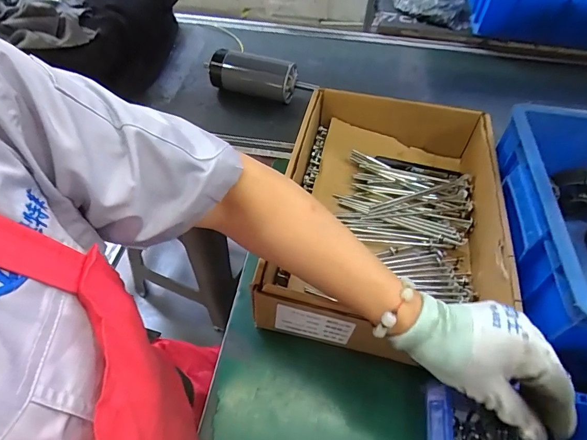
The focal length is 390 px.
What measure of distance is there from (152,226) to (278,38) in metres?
0.83

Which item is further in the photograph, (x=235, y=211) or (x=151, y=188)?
(x=235, y=211)

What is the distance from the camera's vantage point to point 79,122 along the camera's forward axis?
22.2 cm

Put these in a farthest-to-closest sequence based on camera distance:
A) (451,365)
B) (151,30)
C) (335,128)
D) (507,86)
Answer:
(507,86) > (151,30) > (335,128) > (451,365)

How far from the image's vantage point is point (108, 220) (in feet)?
0.82

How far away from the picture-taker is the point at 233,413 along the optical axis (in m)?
0.42

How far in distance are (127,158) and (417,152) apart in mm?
507

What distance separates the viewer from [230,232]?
351mm

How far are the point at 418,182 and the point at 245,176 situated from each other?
0.33m

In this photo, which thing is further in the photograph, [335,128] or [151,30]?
[151,30]

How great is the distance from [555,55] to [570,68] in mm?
45

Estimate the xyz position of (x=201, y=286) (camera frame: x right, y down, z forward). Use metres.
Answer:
(-0.255, 0.184, 1.069)

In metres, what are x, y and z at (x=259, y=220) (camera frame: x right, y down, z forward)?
(-0.029, 0.000, 0.324)

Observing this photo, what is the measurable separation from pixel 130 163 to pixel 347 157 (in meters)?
0.39

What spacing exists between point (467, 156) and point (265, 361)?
1.451ft

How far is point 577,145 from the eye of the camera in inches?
21.83

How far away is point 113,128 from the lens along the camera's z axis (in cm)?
24.4

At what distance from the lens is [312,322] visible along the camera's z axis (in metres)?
0.41

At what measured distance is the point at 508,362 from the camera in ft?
0.95

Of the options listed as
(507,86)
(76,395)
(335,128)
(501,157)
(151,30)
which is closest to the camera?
(76,395)

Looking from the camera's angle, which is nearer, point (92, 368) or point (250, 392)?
point (92, 368)

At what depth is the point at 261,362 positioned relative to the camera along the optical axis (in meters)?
0.45

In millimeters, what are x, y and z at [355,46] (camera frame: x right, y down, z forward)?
(152, -426, 967)
